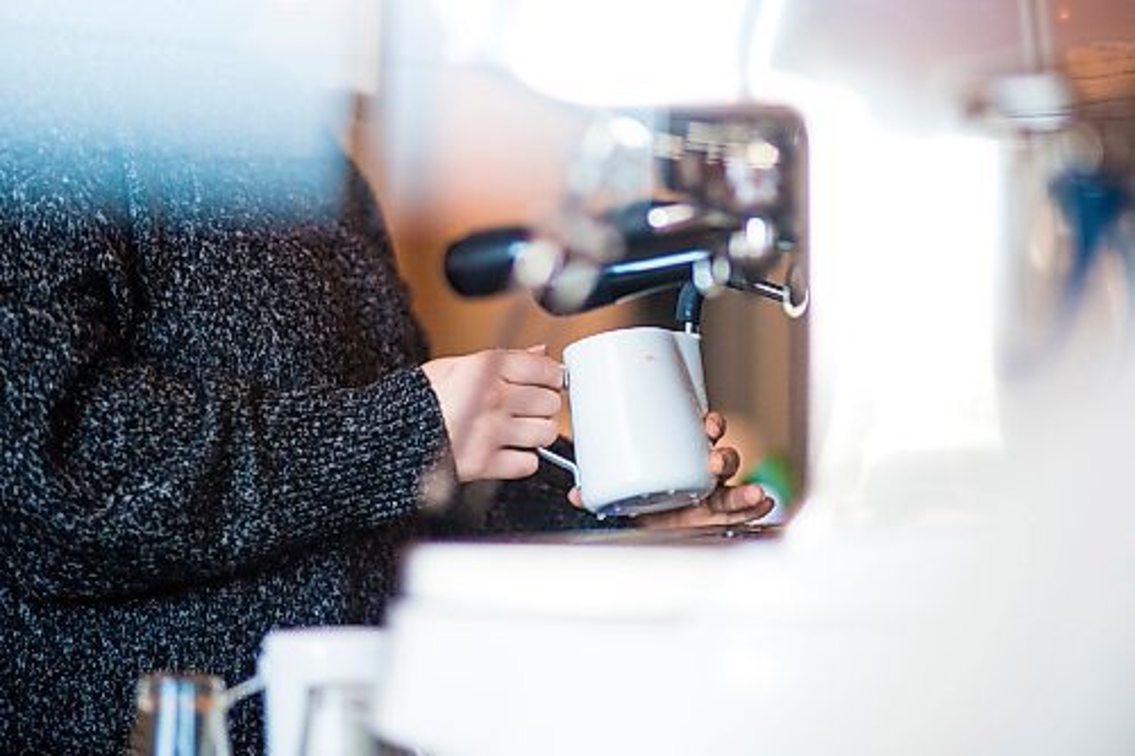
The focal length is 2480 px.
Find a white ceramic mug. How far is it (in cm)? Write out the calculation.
Location: (639, 421)
Opposite edges: (632, 328), (643, 511)
Span in pixels = √((643 − 632)² + (511 − 328)²) = 183 px
Real span ≈ 10.8 cm
Depth = focal length × real span / span in pixels = 2480 × 10.8 / 183 = 146.4 cm
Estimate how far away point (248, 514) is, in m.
1.463
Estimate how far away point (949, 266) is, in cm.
134.3
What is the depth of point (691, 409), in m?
1.457
